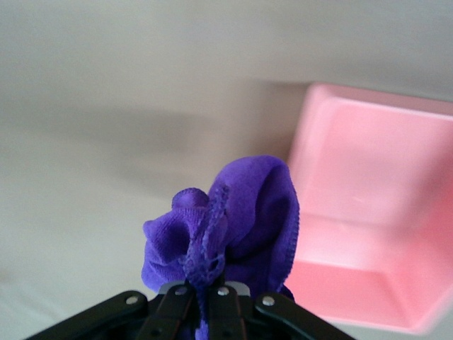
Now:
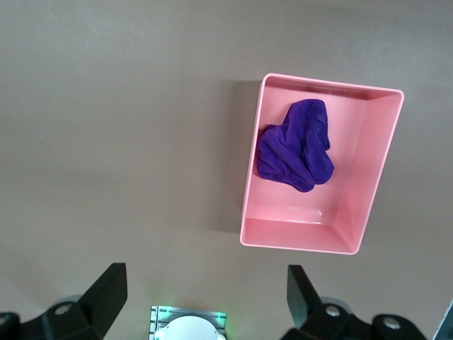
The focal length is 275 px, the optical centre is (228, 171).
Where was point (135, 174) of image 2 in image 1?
[123, 200]
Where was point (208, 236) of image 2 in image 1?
hidden
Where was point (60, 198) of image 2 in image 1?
[32, 219]
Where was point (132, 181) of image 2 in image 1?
[119, 207]
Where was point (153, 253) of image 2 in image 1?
hidden
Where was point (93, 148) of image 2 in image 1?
[62, 166]
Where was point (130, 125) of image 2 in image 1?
[109, 139]
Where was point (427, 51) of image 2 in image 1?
out of view
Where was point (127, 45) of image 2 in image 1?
[91, 17]
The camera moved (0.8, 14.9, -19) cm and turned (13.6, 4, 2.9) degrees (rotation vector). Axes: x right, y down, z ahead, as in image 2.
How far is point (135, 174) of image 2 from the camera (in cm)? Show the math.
Same point in image 1: (123, 200)
Lens distortion: small
Without the rotation = (123, 200) rotated by (-13.6, -4, -2.9) degrees = (97, 278)
Disparity in y = 278 − 174 = 104 px
Pixels from centre = 278 − 171 = 107 px
Depth = (focal length × move down − pixels from centre × move ahead) ÷ disparity = (275 × 14.9 − 107 × (-19)) ÷ 104 = (4097.5 − (-2033)) ÷ 104 = 6130.5 ÷ 104 = 58.9 cm
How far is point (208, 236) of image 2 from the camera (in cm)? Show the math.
Same point in image 1: hidden, so can't triangulate
Depth by eye ≈ 64.2 cm
